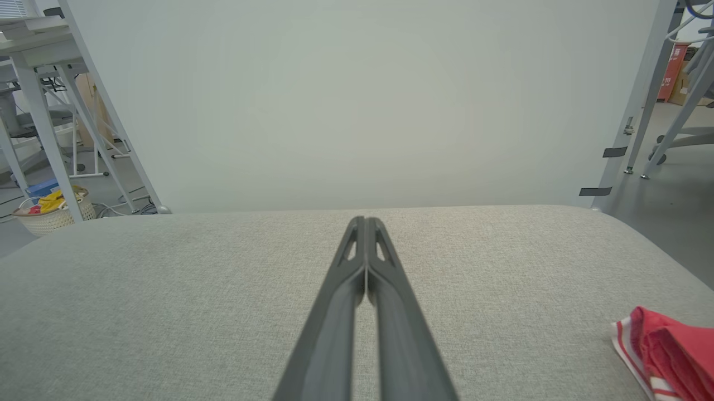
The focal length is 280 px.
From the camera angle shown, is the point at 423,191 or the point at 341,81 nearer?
the point at 341,81

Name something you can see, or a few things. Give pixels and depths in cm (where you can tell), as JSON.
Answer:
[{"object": "garment", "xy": [666, 351]}, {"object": "basket", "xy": [53, 215], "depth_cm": 117.2}]

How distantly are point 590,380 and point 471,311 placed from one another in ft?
0.323

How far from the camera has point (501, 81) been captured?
523 millimetres

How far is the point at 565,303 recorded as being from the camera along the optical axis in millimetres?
264

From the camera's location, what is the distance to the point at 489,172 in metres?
0.617

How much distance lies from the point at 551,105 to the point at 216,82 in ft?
2.338

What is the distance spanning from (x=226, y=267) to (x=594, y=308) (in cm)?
41.1

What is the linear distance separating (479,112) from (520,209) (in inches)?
8.86

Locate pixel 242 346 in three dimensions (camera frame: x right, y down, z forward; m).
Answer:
(-0.105, 0.136, 0.252)

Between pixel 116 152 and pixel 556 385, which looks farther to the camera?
pixel 116 152

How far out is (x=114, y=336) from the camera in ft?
0.900

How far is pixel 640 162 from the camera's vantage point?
140.5 cm

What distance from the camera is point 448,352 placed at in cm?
23.1

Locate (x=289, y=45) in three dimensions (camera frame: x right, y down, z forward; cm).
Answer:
(-13.4, -31.6, 54.9)

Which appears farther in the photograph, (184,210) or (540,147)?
(184,210)

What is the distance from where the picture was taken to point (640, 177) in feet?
4.236

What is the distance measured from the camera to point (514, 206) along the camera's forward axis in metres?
0.458
